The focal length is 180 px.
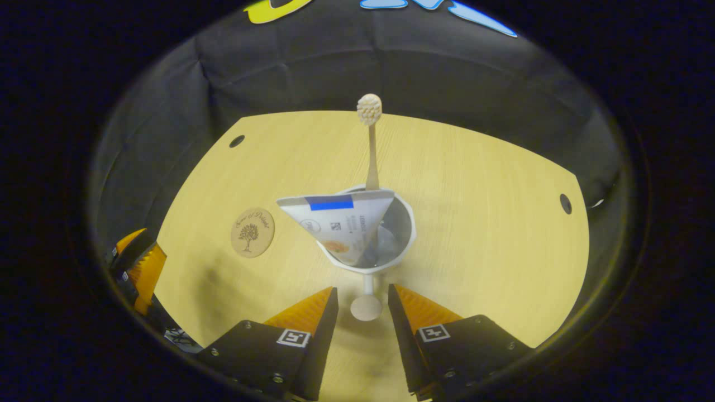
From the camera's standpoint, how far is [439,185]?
0.271 m

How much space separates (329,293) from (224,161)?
0.488m

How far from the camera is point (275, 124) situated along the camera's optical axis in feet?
1.417

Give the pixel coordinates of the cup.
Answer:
(402, 231)

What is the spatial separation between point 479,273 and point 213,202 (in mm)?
527

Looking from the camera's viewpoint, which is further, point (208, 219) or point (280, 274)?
point (208, 219)

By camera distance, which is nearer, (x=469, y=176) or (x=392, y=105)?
(x=469, y=176)

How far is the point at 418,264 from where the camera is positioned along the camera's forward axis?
214 mm

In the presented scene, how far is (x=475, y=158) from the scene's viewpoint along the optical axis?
0.294 metres

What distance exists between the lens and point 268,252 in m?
0.243

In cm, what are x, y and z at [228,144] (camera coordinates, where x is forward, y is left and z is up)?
(42.8, 41.6, 22.3)

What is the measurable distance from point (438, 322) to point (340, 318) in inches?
6.21

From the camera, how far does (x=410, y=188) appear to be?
27.5 centimetres

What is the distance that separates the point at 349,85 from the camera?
1.259ft

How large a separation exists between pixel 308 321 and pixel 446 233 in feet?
0.706

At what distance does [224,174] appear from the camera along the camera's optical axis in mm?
350

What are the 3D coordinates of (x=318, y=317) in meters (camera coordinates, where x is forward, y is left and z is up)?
(0.093, 0.027, -0.082)

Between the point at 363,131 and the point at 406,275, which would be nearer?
the point at 406,275
